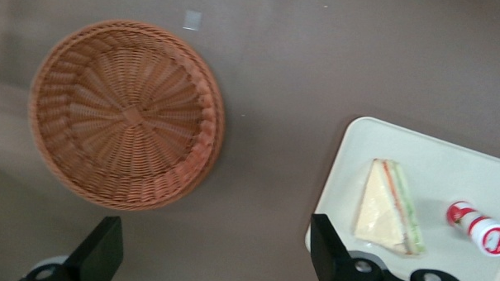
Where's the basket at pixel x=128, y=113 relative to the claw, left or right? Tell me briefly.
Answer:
Left, I think.
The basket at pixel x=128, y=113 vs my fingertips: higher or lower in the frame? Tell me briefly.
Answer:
In the frame, the basket at pixel x=128, y=113 appears higher than the fingertips.
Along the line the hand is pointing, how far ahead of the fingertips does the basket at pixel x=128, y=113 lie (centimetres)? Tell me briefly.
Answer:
36.7 centimeters in the pointing direction.
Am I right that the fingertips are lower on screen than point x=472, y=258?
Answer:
No.
